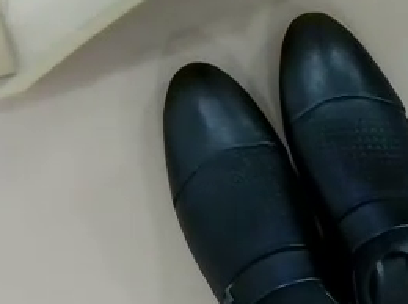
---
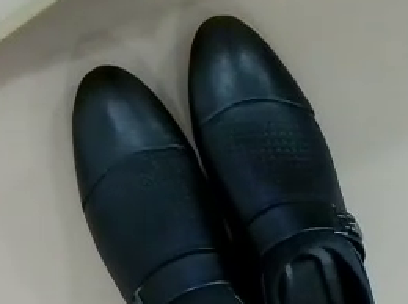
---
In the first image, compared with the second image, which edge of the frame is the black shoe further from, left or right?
left
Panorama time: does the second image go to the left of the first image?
no
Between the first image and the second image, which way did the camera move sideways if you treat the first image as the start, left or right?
right
